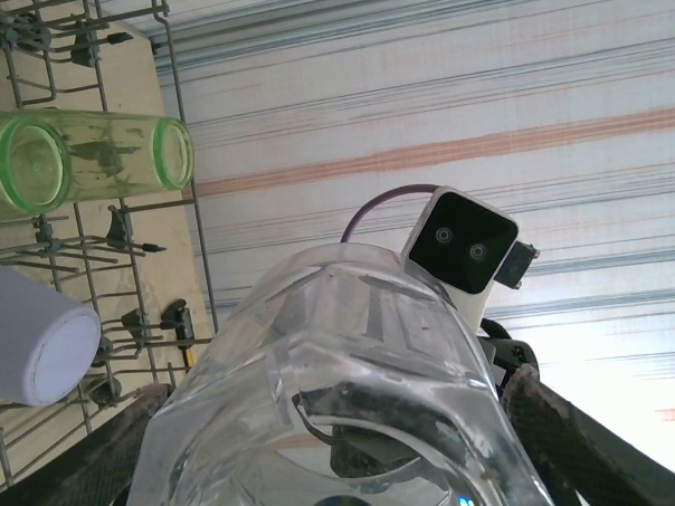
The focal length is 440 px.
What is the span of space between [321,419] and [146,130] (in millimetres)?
323

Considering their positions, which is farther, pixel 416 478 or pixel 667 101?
pixel 667 101

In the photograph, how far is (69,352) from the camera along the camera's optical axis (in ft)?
0.830

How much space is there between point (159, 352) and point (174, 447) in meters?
0.598

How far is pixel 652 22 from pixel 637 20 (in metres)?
0.022

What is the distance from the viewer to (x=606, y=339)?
78.0cm

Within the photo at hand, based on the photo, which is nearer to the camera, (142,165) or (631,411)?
(142,165)

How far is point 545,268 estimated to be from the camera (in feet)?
2.517

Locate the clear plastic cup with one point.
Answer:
[338, 376]

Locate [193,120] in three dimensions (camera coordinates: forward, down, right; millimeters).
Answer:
(777, -239, -258)

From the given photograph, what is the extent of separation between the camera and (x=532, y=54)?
0.701m

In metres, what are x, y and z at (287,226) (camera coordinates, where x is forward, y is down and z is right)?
(0.799, -0.049, -0.091)

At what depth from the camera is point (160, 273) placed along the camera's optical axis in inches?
25.44

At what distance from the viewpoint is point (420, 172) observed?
2.483 feet

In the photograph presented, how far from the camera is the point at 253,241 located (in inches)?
31.93

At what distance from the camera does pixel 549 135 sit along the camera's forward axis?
2.375 feet

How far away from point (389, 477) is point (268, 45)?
2.556 feet

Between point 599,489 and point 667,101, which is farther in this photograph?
point 667,101
